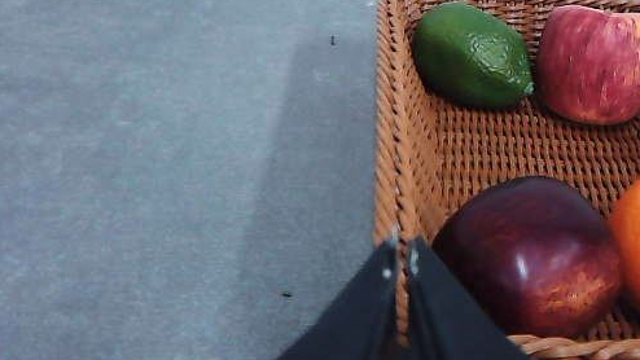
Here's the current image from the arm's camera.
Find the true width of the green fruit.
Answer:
8 cm
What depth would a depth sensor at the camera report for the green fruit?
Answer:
35 cm
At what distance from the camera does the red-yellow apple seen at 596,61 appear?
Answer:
33 cm
